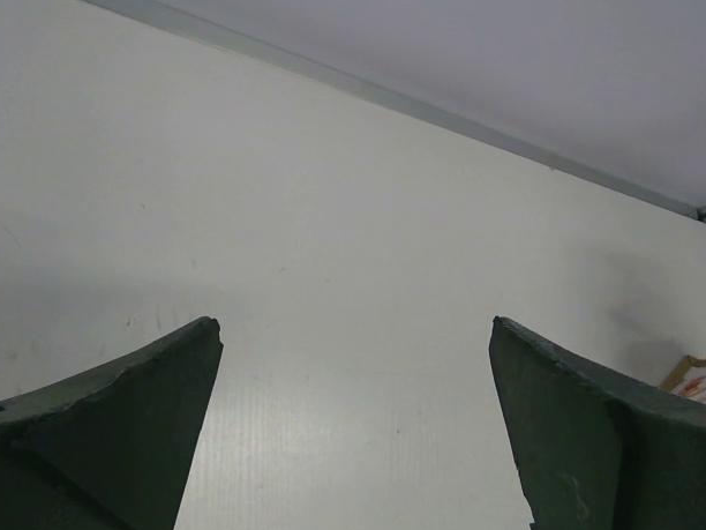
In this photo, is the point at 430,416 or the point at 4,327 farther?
the point at 430,416

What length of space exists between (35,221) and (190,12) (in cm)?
21.3

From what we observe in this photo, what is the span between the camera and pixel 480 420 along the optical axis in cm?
43.1

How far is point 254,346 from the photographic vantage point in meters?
0.34

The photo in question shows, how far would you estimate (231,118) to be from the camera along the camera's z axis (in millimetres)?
370

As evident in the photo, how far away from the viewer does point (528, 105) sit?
0.50 metres

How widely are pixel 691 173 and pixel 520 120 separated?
32.3cm

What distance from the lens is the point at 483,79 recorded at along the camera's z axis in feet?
1.51

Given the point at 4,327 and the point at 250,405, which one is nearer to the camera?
the point at 4,327

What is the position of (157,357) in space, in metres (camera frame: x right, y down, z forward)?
(-0.046, 0.022, 0.107)

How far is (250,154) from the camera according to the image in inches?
14.62

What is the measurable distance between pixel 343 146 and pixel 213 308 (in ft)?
0.63

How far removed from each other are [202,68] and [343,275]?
204mm

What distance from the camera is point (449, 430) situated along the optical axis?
1.348 feet

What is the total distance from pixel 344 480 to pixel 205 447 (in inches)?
4.45

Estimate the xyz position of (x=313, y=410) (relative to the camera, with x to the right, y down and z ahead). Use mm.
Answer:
(-31, 113, 351)

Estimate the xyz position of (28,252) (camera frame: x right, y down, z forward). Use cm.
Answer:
(-20.3, -0.8, 28.2)

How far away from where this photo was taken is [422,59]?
0.43 m

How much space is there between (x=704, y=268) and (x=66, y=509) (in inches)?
35.66

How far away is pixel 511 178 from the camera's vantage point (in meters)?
0.53

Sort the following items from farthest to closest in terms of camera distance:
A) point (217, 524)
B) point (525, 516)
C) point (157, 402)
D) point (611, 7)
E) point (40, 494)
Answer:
point (525, 516)
point (611, 7)
point (217, 524)
point (157, 402)
point (40, 494)

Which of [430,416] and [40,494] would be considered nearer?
[40,494]

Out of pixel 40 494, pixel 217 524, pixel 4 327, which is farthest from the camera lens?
pixel 217 524
